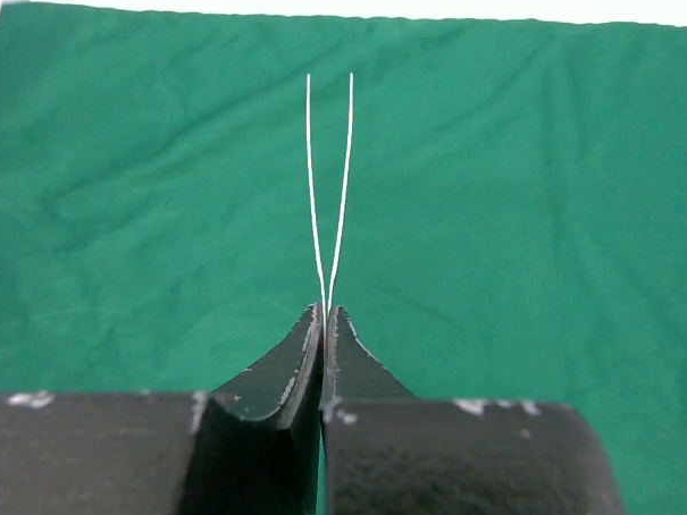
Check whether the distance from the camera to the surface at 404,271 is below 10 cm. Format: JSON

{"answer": false}

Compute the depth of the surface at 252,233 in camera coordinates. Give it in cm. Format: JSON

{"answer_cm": 28.7}

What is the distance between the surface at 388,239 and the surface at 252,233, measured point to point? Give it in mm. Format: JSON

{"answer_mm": 87}

